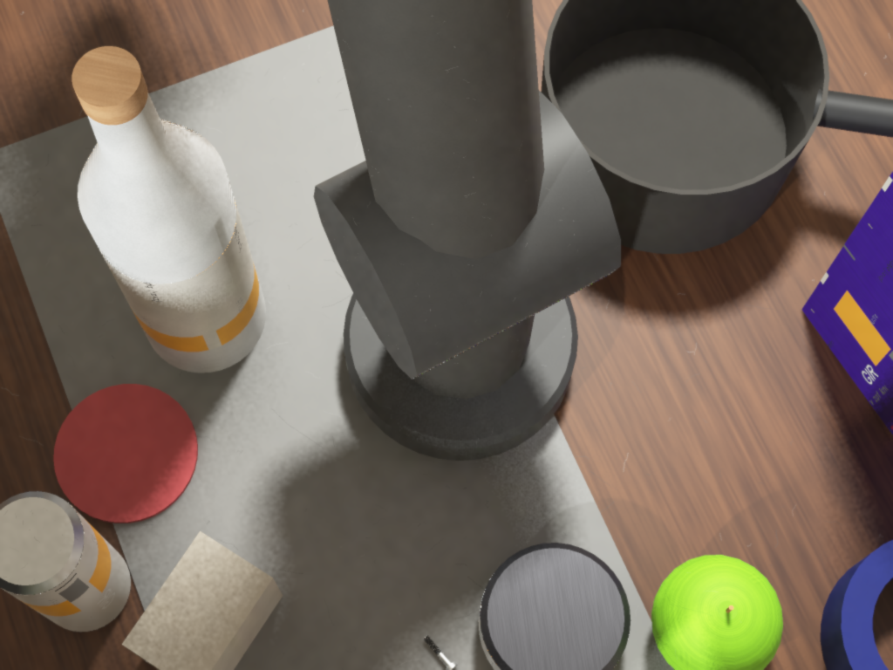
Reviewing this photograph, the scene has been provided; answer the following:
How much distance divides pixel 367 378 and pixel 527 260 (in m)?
0.205

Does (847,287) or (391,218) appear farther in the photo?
(847,287)

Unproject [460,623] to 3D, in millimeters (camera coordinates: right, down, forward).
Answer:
(8, 168, 878)

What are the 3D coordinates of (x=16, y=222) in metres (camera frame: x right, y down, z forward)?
(-0.274, -0.072, 0.961)

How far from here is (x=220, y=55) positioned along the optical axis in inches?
39.54

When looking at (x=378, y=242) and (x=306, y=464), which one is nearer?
(x=378, y=242)

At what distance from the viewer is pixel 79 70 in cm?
65.8

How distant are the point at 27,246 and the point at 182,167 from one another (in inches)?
10.48

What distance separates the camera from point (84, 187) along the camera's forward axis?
2.460 ft

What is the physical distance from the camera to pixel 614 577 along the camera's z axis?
85.5 centimetres

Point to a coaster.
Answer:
(126, 454)

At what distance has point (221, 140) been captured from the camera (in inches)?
38.63

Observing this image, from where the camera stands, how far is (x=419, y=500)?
0.903 meters

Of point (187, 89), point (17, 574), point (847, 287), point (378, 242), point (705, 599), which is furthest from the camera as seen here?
point (187, 89)

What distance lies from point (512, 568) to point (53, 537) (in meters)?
0.255

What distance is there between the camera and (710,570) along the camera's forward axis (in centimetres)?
82.9

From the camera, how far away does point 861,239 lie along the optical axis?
82.7 centimetres

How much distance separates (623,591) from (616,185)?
0.771ft
